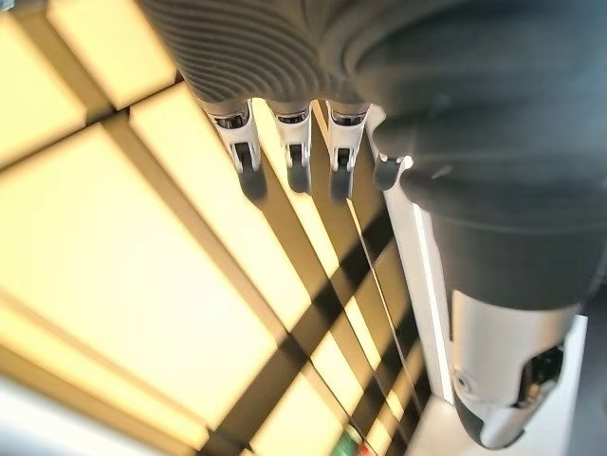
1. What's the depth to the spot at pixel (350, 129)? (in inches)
5.7 inches
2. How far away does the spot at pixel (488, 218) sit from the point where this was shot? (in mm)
63 millimetres
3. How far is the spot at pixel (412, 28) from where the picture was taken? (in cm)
4.9 centimetres
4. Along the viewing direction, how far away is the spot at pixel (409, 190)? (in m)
0.071 metres
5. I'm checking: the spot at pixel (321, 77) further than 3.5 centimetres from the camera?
Yes
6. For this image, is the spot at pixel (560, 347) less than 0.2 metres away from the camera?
Yes
